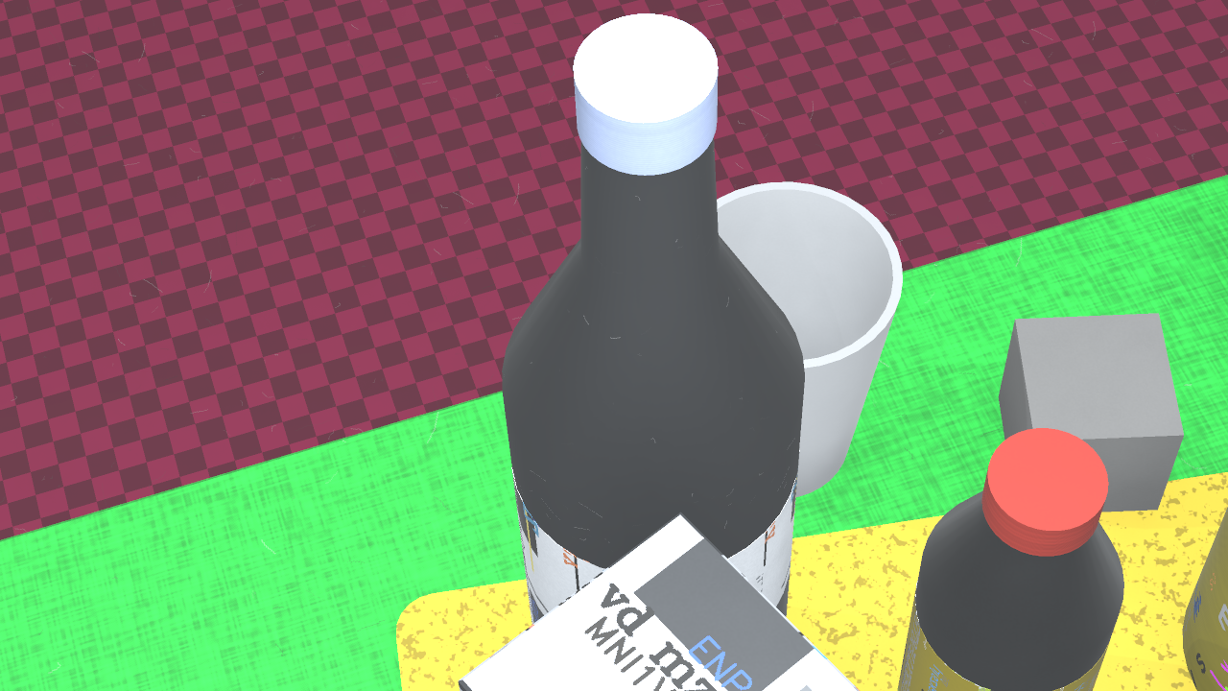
dist the bottle @ (650,342) to the spot at pixel (928,524): 25.9 cm
dist the cube @ (1099,396) to the spot at pixel (211,510): 30.0 cm
dist the spot at pixel (265,12) to the spot at pixel (1204,23): 86.4 cm
dist the spot at pixel (1034,218) to the spot at pixel (424,616): 124.9 cm
